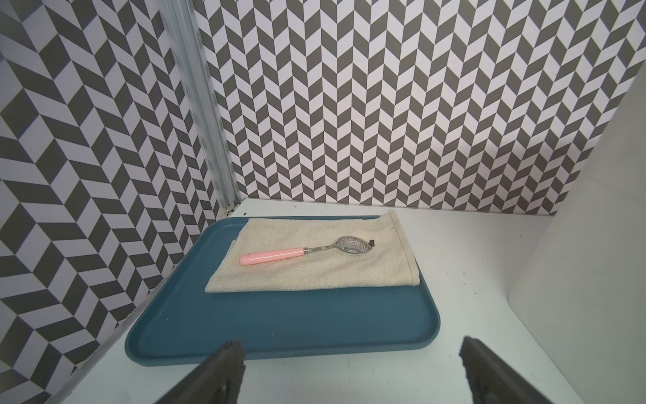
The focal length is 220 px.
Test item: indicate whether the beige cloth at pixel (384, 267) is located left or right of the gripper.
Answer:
right
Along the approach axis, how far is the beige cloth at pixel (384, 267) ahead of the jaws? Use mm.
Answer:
173
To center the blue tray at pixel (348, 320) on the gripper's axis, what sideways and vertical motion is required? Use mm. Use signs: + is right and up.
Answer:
[8, -123]
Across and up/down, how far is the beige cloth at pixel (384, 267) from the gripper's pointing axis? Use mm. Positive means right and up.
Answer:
[57, -103]
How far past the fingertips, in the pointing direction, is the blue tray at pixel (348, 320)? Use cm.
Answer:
11.2
